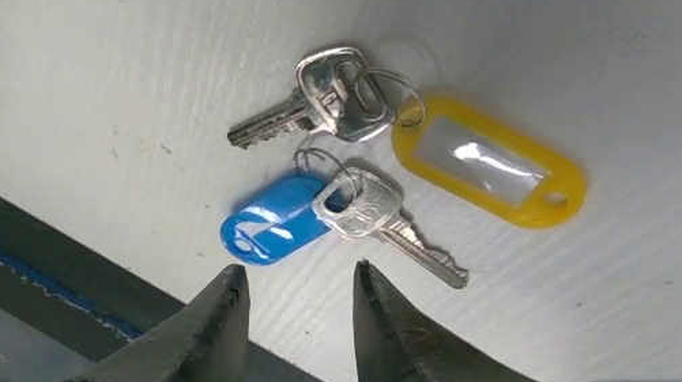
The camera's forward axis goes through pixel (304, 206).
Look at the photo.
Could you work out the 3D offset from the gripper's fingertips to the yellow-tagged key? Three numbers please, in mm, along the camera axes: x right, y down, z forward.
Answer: (42, -29, -10)
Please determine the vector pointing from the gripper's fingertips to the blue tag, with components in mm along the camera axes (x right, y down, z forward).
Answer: (-8, -8, 33)
